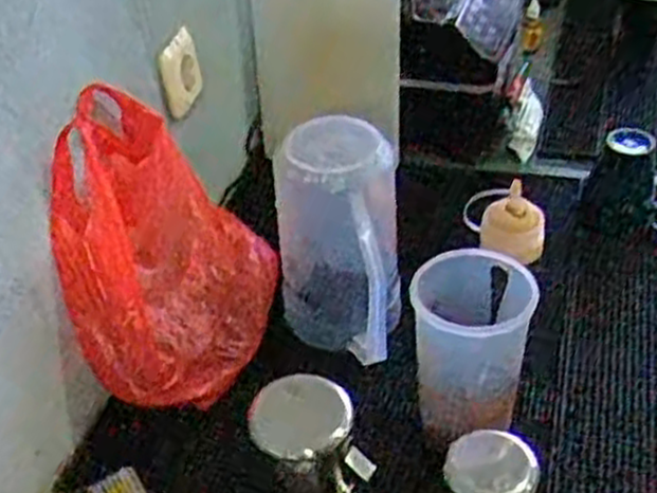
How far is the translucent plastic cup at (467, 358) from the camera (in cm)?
72.5
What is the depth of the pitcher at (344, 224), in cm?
84.6
